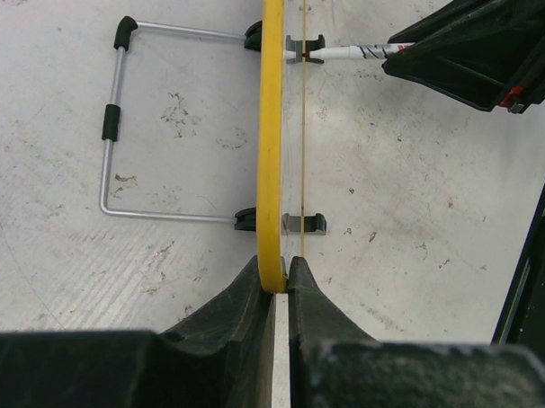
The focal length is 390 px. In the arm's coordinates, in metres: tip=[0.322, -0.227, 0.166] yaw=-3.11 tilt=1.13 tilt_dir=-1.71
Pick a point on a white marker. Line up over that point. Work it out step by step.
White marker: pixel (358, 51)
Where the gripper would land: (218, 284)
Offset right in the image ≈ 0.078 m
Offset up in the image ≈ 0.162 m
Image right, in the arm's axes = (cos(yaw), sin(yaw)) = (cos(-3.11), sin(-3.11)) = (-1.000, -0.032)
Image up, in the arm's axes = (-sin(yaw), cos(yaw)) = (0.032, -1.000)
Move = offset right × image right + offset up × image up = 0.078 × (-1.000, -0.032) + 0.162 × (0.032, -1.000) = (-0.073, -0.164) m
New position = tip + move = (0.322, -0.227) + (-0.073, -0.164) = (0.249, -0.391) m
Distance to move = √((-0.073)² + (-0.164)²) = 0.180 m
Already lined up (within 0.02 m)? 0.180 ≥ 0.02, so no
